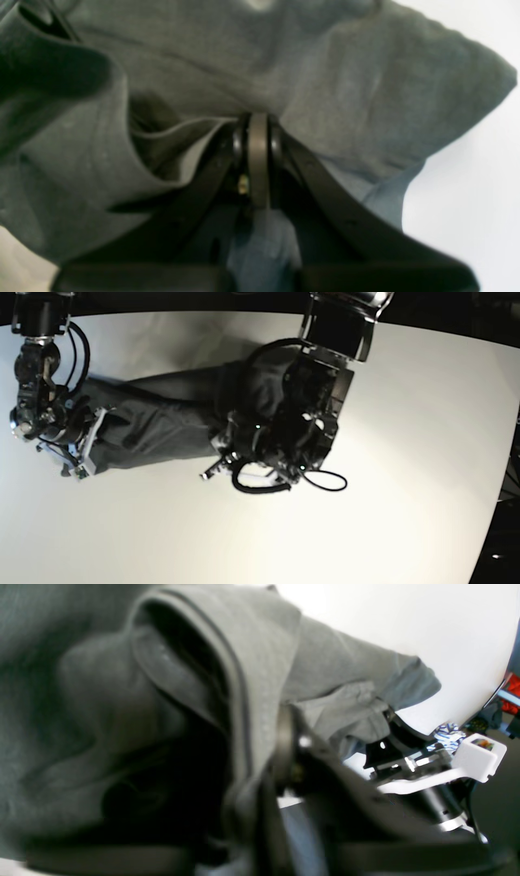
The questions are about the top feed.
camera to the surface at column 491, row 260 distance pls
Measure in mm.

138 millimeters

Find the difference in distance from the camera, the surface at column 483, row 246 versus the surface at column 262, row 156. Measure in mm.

44 millimeters

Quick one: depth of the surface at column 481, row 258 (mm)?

137 millimeters

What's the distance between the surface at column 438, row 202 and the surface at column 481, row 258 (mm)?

57 millimeters

